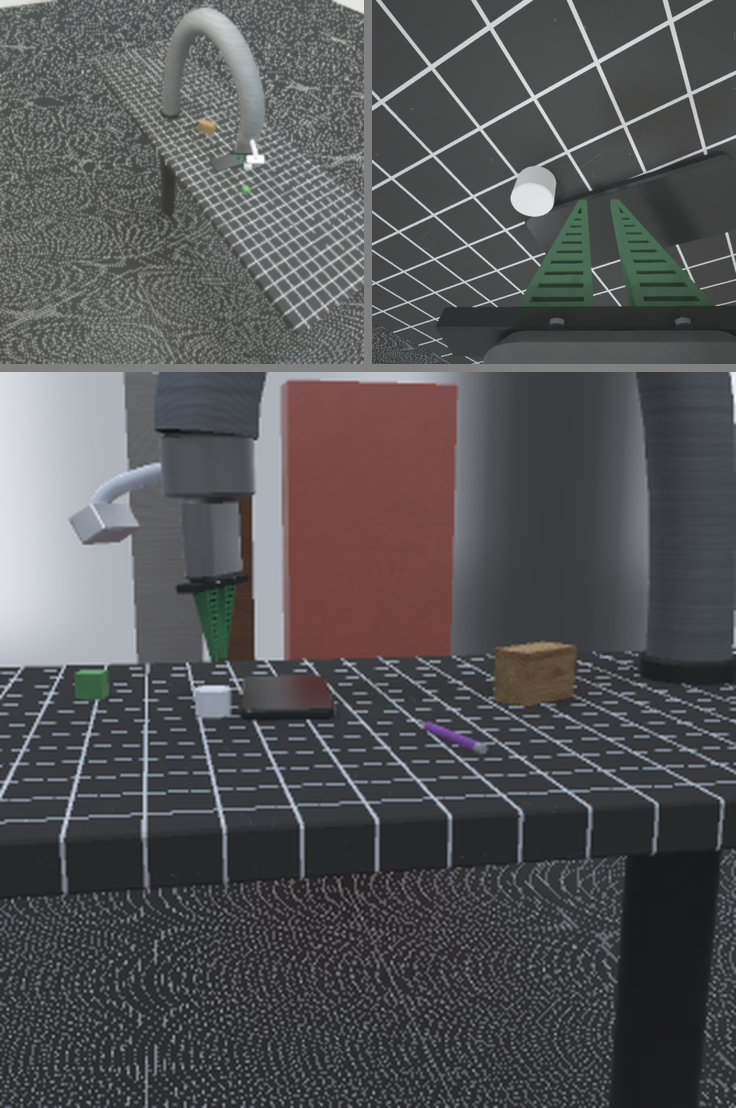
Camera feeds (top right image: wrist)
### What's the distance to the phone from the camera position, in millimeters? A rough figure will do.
about 157mm

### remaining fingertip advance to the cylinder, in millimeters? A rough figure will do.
about 15mm

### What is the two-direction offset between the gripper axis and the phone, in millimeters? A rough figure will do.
right 45mm, down 25mm

